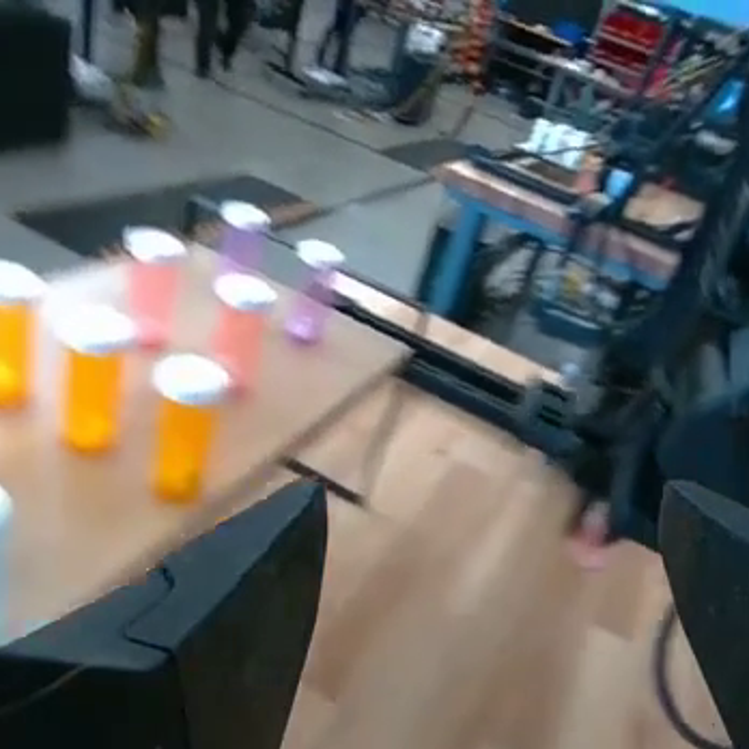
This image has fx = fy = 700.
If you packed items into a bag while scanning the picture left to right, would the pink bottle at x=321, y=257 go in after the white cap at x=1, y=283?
Yes.
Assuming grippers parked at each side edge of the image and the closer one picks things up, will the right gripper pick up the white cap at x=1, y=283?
No.
